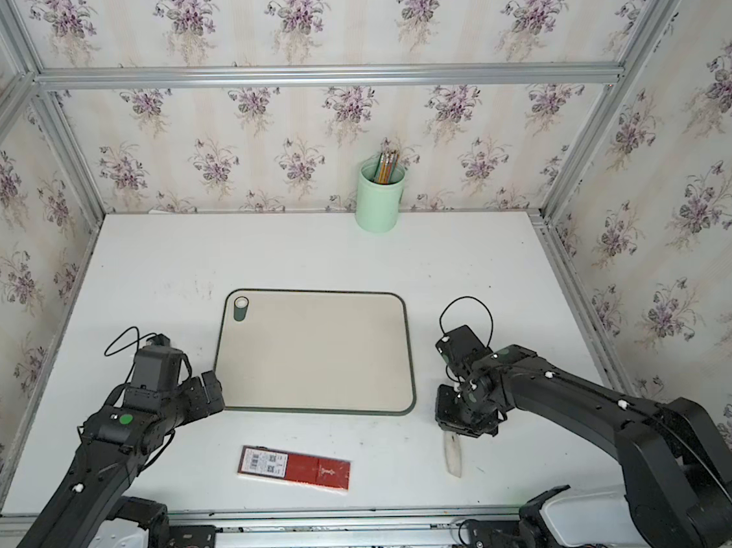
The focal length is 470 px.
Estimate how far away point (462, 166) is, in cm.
118.5
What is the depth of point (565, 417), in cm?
54.7
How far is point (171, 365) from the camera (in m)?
0.655
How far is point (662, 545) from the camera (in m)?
0.447
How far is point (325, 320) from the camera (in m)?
1.026
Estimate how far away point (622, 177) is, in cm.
102.2
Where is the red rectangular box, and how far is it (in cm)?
(316, 470), 81.2 cm
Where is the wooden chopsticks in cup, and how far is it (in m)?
(387, 160), 1.106 m
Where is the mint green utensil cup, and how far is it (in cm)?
(378, 204), 114.0 cm
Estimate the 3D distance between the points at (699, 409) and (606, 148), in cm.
77.3
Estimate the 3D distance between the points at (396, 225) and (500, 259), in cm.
26.2
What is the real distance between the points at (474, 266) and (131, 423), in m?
0.842
